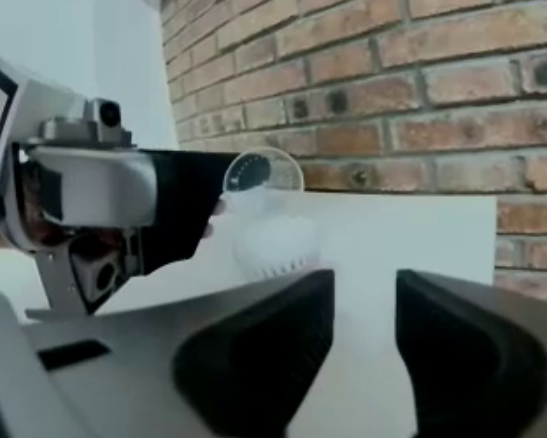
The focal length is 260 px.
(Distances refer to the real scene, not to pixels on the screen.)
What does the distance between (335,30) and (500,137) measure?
0.908ft

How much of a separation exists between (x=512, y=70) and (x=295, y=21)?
34.0 cm

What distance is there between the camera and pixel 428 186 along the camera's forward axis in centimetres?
31.3

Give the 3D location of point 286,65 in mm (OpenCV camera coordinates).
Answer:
(10, -254, 400)

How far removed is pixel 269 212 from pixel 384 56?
0.963 ft

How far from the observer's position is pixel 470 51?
198 millimetres

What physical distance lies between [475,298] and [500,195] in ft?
0.906

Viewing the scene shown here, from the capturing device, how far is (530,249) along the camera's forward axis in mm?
246

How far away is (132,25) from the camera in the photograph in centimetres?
63.8

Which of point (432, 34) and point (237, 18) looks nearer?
point (432, 34)

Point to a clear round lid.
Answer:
(263,172)

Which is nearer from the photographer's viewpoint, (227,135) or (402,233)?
(402,233)

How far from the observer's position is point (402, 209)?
315 millimetres

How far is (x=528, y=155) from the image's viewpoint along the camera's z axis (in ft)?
0.665

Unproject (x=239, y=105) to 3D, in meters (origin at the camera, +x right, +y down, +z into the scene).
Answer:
(-0.080, -0.227, 0.527)

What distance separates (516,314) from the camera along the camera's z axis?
0.057 meters

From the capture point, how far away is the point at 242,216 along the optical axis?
0.430 m

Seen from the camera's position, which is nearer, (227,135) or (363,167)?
(363,167)
